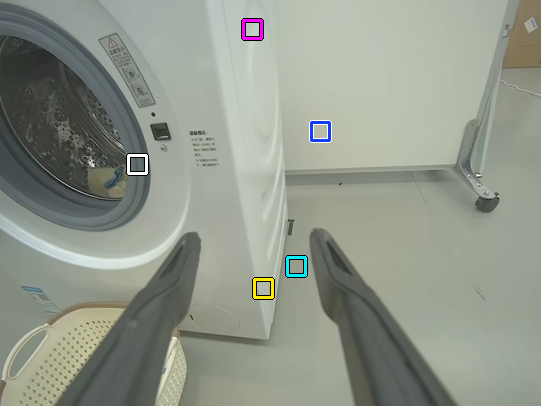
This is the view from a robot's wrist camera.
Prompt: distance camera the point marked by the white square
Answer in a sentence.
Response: That's 0.386 metres.

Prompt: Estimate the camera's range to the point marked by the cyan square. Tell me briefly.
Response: About 0.772 metres from the camera.

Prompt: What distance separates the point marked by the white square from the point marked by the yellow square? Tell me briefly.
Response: Around 0.307 metres.

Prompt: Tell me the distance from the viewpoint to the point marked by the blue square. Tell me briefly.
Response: Depth: 0.948 metres.

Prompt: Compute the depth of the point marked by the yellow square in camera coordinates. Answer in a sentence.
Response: It's roughly 0.516 metres from the lens.

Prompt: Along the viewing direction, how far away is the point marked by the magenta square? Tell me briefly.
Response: 0.377 metres from the camera.

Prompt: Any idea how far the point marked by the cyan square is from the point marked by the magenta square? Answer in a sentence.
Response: My estimate is 0.581 metres.

